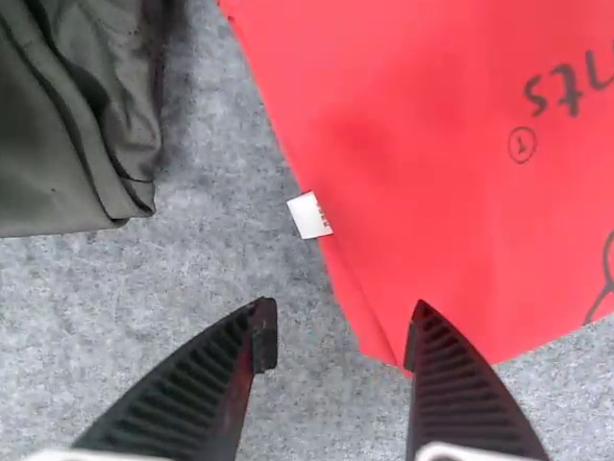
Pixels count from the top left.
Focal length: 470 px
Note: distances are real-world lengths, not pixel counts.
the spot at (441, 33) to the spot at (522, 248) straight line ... 7.2 cm
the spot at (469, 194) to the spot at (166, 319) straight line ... 13.3 cm
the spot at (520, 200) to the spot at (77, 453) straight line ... 13.7 cm
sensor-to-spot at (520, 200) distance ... 15.0 cm
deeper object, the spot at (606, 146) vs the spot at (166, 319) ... The spot at (166, 319)
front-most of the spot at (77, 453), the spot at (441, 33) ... The spot at (77, 453)
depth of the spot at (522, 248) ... 15.3 cm
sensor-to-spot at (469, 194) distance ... 14.7 cm
